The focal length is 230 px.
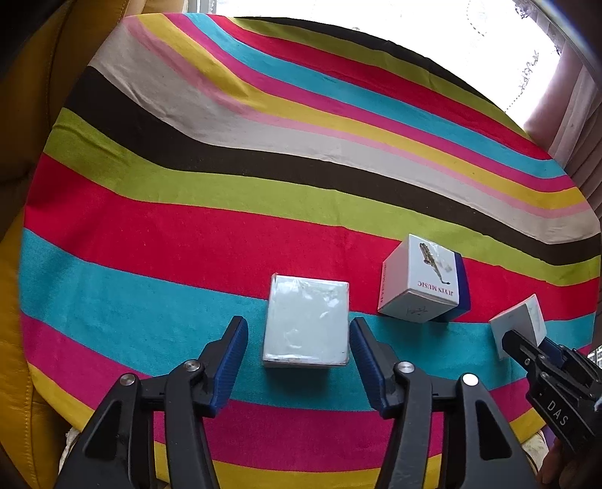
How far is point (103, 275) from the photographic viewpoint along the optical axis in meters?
0.129

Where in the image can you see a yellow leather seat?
[22, 112]

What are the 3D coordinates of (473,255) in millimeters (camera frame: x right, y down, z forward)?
(184, -5, 190)

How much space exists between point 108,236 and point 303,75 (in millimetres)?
353

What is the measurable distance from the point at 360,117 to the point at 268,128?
15.0 centimetres

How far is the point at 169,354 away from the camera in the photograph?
0.116m

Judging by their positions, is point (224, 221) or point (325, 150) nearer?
point (224, 221)

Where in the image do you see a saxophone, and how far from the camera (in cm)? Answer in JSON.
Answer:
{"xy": [420, 282], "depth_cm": 11.6}

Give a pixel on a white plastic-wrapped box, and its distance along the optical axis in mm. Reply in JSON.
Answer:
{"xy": [306, 324], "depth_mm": 100}

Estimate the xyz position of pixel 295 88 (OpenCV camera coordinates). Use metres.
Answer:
(-0.003, -0.257, 0.278)

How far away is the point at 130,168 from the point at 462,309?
0.971 ft

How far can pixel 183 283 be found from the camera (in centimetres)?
13.9

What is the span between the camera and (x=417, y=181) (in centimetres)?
23.3

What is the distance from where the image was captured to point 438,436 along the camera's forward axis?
0.343ft

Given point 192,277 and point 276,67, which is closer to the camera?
point 192,277

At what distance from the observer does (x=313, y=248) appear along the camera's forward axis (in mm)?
165

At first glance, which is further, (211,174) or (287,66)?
(287,66)

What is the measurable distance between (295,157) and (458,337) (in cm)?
22.1

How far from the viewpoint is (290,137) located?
23.4cm

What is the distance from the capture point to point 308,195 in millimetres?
191
